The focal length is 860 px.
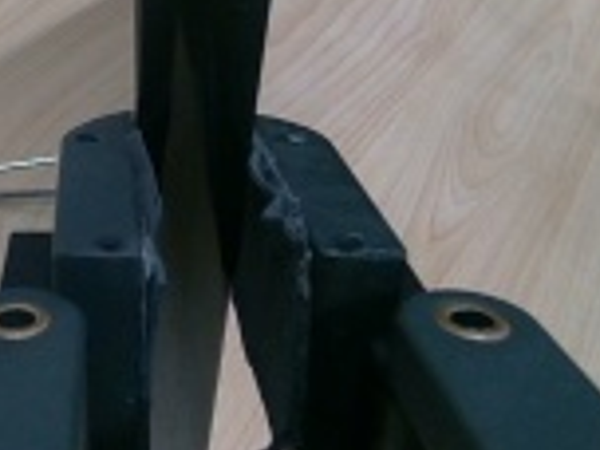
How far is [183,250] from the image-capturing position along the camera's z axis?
0.333 ft

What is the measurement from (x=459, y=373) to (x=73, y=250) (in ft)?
0.115

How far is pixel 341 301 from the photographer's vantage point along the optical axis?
0.083 m

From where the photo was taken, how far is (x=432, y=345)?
3.00 inches

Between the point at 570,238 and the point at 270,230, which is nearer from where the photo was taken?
the point at 270,230

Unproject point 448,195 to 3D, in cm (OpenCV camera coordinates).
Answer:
(6.4, -1.4, 41.6)

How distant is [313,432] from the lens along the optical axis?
0.285ft

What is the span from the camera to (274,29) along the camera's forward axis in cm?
43.7

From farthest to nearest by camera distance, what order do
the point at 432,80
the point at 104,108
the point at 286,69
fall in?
the point at 432,80 → the point at 286,69 → the point at 104,108

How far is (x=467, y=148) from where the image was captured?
0.445 meters

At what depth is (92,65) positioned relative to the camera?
0.363 m

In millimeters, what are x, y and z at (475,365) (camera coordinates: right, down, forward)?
(13, 11, 74)

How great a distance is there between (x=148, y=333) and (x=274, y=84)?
336 millimetres

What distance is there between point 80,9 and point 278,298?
0.327 m

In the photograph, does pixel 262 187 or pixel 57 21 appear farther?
pixel 57 21

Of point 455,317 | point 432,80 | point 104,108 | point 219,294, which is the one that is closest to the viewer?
point 455,317

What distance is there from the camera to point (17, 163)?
0.310 metres

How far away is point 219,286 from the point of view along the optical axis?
10.5 cm

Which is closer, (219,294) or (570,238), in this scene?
(219,294)

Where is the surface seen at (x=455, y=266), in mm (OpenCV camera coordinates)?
(63, 17, 388)

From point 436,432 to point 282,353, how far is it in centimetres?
2.2

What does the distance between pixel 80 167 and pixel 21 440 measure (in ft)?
0.138

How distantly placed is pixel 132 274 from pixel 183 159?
18 mm
